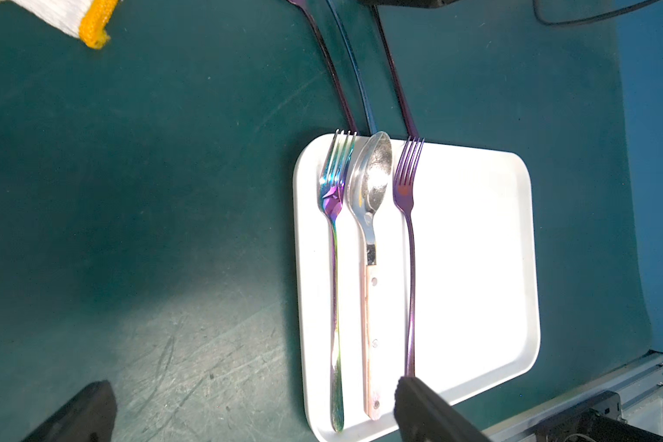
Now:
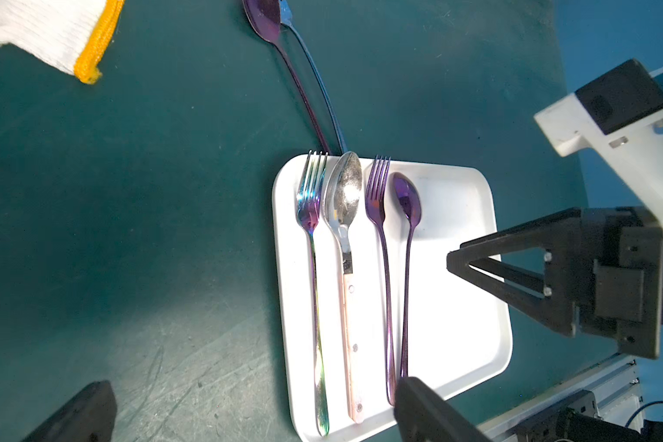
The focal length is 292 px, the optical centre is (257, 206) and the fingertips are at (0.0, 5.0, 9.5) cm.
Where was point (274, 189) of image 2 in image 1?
[295, 172]
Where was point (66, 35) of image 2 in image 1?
out of view
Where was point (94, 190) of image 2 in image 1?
[102, 167]
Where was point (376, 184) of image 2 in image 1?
[407, 168]
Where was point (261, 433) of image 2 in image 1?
[273, 426]
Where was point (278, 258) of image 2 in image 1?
[297, 246]
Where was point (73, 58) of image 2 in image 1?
[78, 18]
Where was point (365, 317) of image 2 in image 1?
[387, 312]
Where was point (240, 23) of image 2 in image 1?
out of view
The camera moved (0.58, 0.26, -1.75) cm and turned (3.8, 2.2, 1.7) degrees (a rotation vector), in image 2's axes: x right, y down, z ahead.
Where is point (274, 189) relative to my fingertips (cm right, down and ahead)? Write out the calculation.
Match in image 1: (295, 172)
Lens distortion: small
Corrected for the turn = (295, 172) rotated by (-3.8, -2.2, -1.7) degrees = (283, 191)
Shift in x = 283 - 274 = 9 px, too small to triangulate
Estimated depth ≈ 23.0 cm
Right of the camera = (x - centre x) * depth / focal length = (274 - 257) * 23.0 / 292 = 1.3 cm
Down from the camera = (y - centre y) * depth / focal length = (189 - 206) * 23.0 / 292 = -1.3 cm
Offset = (right, down, depth) - fingertips = (1.3, -1.3, 23.0) - (0.0, 5.0, 9.5) = (1.3, -6.3, 13.5) cm
Would the fingertips close on that exact spot? no
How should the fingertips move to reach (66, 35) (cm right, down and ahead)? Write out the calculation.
Match in image 1: out of view, so can't triangulate
Estimated depth ≈ 17.8 cm
Right of the camera ≈ -11.6 cm
Down from the camera ≈ -9.8 cm
Offset = (right, down, depth) - fingertips = (-11.6, -9.8, 17.8) - (0.0, 5.0, 9.5) = (-11.6, -14.8, 8.3) cm
Would the fingertips close on that exact spot? no
